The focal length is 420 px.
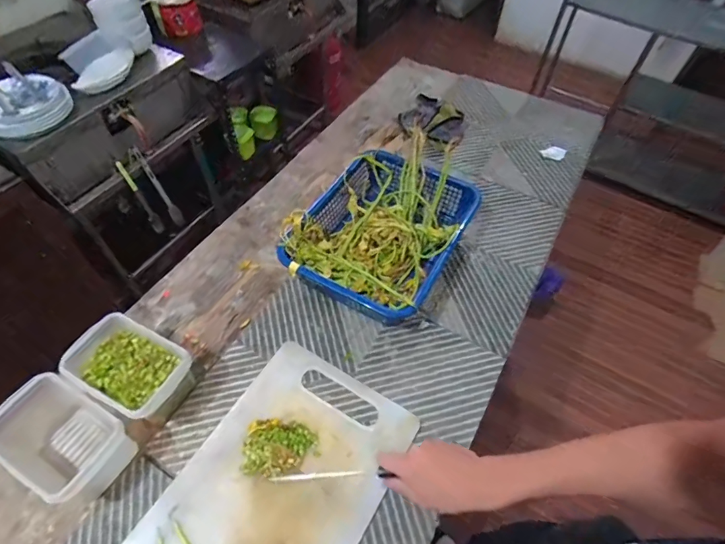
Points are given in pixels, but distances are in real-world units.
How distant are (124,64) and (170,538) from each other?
1275 mm

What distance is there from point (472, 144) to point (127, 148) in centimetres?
100.6

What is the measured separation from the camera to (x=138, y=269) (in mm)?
1546

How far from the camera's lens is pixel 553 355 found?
601 mm

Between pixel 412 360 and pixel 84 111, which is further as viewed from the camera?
pixel 84 111

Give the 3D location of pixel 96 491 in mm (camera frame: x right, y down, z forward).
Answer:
(-355, 293, 562)

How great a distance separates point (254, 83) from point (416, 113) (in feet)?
4.239

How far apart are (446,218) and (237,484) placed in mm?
596

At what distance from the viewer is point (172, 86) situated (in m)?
1.526

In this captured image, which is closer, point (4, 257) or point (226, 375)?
point (226, 375)

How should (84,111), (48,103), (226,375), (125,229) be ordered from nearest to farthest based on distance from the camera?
(226,375)
(48,103)
(84,111)
(125,229)

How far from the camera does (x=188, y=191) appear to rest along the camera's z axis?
174.4 centimetres

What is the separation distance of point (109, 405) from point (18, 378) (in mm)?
934

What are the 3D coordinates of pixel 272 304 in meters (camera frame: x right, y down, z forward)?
(-0.156, 0.056, 0.734)

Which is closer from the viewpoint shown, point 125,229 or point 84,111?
point 84,111

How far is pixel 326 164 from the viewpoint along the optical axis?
95.8cm

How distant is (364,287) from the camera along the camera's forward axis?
73.4 cm

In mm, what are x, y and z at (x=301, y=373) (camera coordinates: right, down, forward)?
(-95, 159, 660)

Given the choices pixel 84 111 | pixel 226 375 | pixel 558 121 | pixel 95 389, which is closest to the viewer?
pixel 95 389

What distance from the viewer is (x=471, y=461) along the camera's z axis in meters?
0.505

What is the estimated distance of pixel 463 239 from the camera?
82.9 cm

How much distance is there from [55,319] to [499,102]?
54.53 inches

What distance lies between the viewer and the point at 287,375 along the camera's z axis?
655mm
